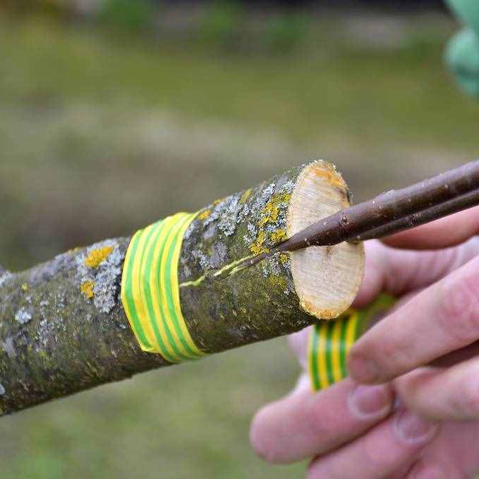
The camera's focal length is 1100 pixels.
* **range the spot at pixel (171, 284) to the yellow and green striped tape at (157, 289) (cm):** 0.4
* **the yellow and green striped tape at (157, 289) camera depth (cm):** 32.0
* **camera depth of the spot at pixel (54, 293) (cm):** 33.1
